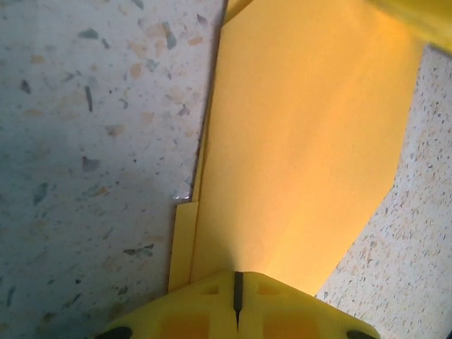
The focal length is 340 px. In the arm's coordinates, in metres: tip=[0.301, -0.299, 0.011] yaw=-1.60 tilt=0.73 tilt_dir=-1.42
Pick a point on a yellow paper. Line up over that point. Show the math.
Yellow paper: pixel (316, 68)
Where the gripper would land: (232, 285)
Offset right in the picture ≈ 0.029 m
Offset up in the picture ≈ 0.057 m
Picture right, in the arm's axes = (cos(yaw), sin(yaw)) = (cos(-1.60), sin(-1.60)) = (-0.029, -1.000)
Picture up, in the arm's axes = (-sin(yaw), cos(yaw)) = (1.000, -0.029)
Move = offset right × picture right + offset up × picture up = 0.029 × (-0.029, -1.000) + 0.057 × (1.000, -0.029) = (0.056, -0.031) m
New position = tip + move = (0.301, -0.299) + (0.056, -0.031) = (0.357, -0.330) m
Distance to move = √(0.056² + (-0.031)²) = 0.064 m
Lined up before moving (within 0.02 m)? 0.064 ≥ 0.02, so no
